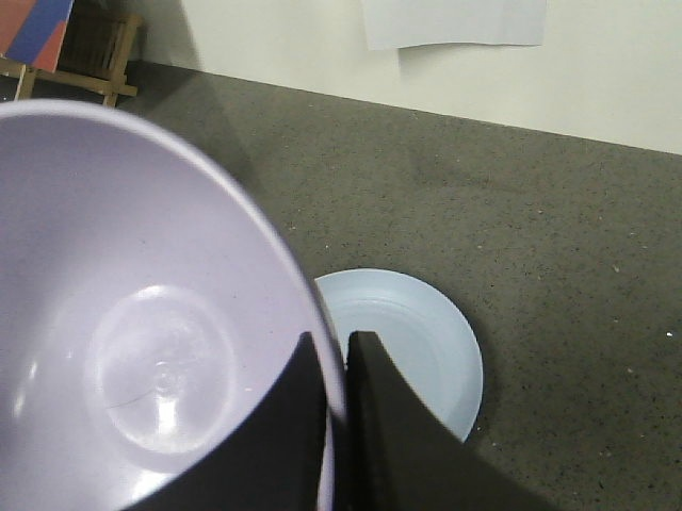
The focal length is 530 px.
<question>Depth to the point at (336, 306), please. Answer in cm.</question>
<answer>51.6</answer>
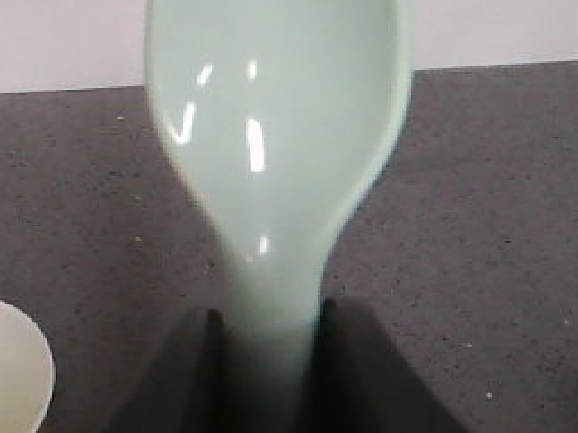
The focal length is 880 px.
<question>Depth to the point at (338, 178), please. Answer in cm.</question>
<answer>11.8</answer>
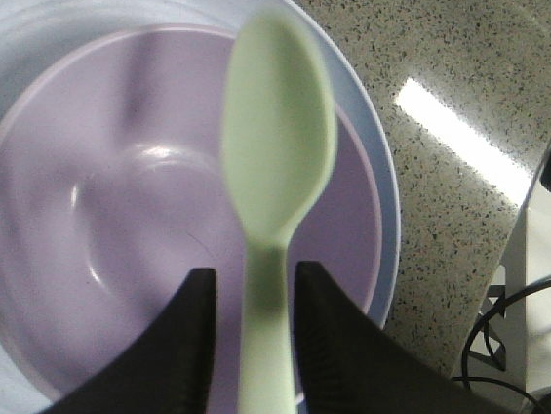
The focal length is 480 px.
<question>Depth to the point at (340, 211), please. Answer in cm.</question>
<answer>17.8</answer>
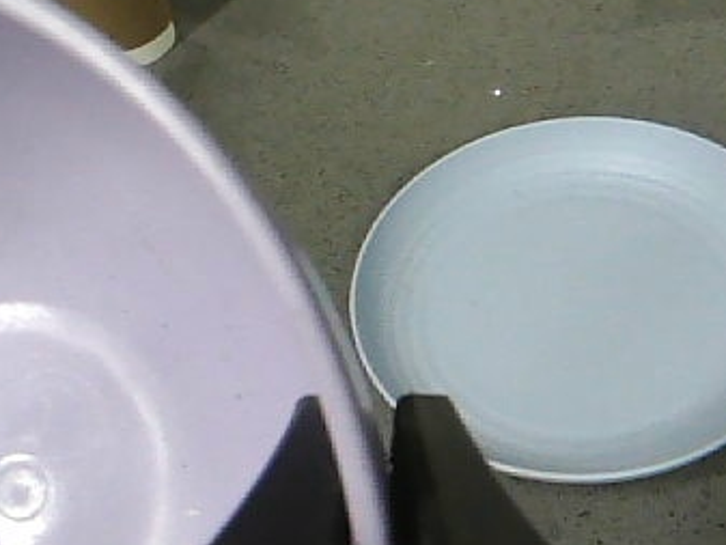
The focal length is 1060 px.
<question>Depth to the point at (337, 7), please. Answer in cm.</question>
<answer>74.0</answer>
